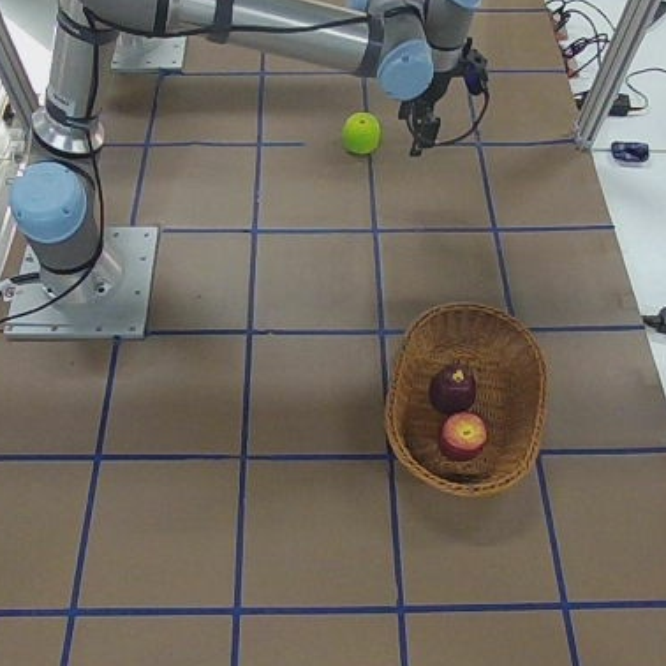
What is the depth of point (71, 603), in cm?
95.2
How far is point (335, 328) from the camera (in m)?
1.185
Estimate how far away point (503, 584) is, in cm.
96.0
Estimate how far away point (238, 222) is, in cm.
131.0
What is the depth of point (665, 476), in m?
1.037
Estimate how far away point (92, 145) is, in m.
1.086
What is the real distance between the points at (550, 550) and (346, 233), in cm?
69.1
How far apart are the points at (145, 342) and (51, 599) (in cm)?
45.2
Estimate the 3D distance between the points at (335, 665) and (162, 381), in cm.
53.9
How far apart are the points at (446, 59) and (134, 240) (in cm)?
65.6
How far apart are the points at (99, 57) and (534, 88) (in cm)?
101.4
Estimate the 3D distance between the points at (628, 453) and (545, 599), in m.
0.285
